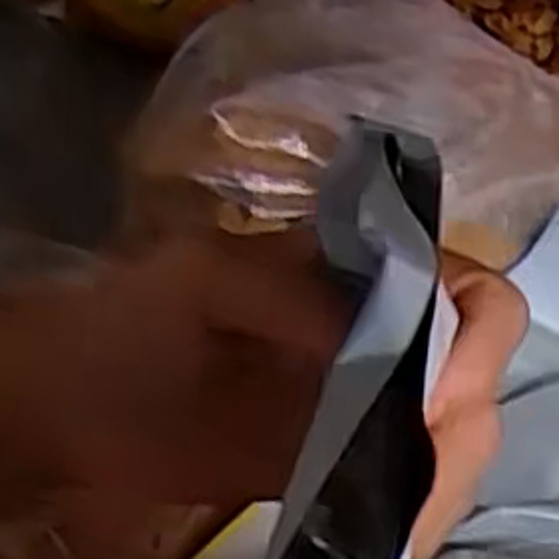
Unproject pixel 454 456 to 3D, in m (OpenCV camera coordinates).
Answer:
(0.037, 0.037, 0.249)

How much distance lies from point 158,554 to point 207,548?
4.4 centimetres

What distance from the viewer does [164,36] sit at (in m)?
1.488

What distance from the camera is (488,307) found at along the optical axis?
0.805 ft

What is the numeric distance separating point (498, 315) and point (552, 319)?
2.699 feet

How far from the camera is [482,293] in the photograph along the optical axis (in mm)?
248

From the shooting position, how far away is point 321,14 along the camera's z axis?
3.892 feet

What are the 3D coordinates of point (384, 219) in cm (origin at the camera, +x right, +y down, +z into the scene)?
(2.0, -1.1, 22.0)

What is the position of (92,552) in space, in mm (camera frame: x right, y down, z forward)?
(-122, 178, 778)

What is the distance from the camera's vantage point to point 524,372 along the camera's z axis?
964 millimetres

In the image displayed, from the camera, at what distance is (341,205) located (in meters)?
0.244

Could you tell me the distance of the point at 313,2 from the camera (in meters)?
1.183

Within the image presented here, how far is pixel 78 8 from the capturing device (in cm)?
160.6

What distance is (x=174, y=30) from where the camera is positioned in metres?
1.471

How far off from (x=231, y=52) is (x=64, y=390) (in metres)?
0.878
